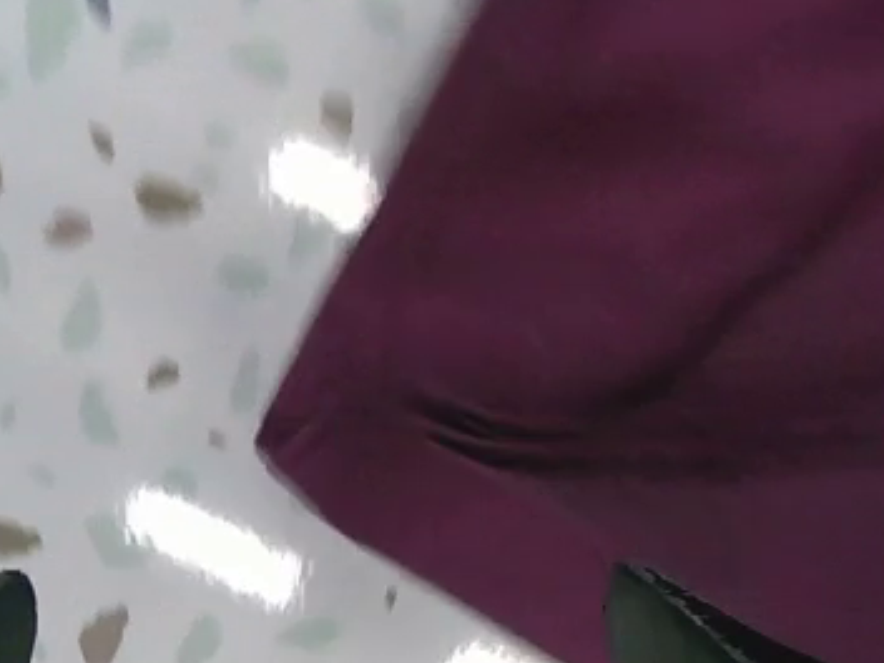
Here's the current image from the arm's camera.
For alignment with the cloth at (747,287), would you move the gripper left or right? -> right
